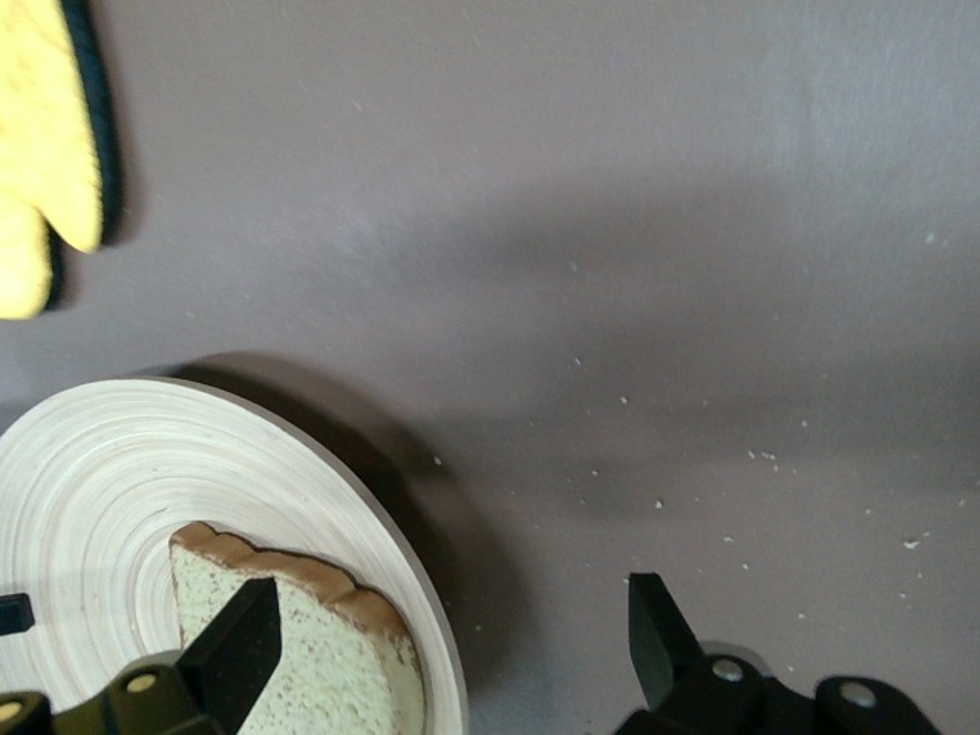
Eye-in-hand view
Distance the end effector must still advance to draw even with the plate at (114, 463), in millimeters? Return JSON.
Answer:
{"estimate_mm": 145}
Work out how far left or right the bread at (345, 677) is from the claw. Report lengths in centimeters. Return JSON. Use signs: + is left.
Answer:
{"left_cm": 5.5}
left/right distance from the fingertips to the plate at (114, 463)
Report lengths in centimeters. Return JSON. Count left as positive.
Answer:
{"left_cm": 18.6}
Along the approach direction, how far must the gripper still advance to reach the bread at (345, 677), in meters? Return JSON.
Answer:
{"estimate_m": 0.091}
